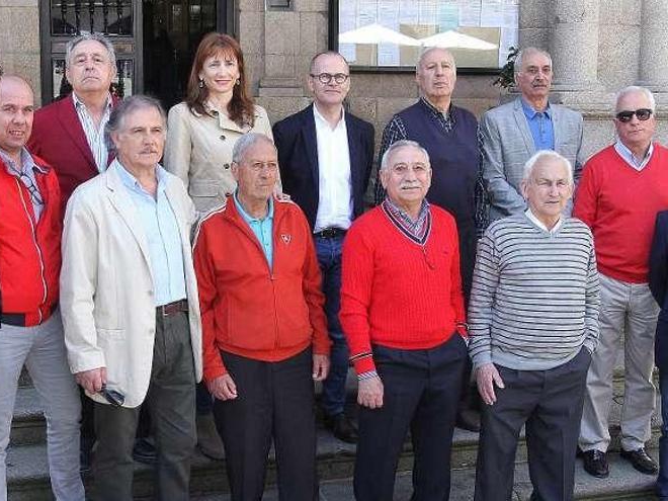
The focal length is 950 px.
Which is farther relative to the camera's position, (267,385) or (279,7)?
(279,7)

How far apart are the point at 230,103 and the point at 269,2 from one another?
2436mm

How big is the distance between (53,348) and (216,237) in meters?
0.80

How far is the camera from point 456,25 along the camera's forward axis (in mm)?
7268

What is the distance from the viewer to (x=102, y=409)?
148 inches

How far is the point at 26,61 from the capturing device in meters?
6.37

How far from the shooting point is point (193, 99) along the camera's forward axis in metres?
4.49

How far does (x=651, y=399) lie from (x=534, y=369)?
47.4 inches

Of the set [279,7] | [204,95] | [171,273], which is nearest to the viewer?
[171,273]

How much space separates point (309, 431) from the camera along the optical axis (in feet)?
13.3

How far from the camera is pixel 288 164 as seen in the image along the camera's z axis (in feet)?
15.7

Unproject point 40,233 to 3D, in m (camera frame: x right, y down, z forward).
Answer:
(-1.16, -0.07, 3.72)

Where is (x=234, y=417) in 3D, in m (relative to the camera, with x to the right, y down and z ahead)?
(-0.42, 0.70, 3.95)

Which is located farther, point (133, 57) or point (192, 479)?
point (133, 57)

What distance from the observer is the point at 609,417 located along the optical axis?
538 cm

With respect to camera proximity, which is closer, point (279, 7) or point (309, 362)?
point (309, 362)

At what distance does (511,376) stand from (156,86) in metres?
4.26

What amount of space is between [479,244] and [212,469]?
173cm

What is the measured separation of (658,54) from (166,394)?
4715 millimetres

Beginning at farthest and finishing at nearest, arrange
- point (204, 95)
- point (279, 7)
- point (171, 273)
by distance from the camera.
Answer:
1. point (279, 7)
2. point (204, 95)
3. point (171, 273)

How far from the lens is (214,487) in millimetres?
4698

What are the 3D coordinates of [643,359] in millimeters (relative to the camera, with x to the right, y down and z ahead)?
(1577, 558, 4897)

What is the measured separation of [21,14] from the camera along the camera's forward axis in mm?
6323
